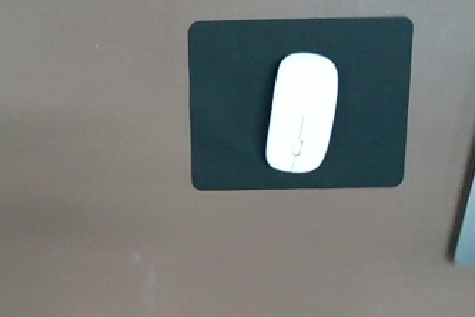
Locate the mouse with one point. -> <303, 112>
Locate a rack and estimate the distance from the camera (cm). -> Not found
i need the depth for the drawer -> No drawer in view
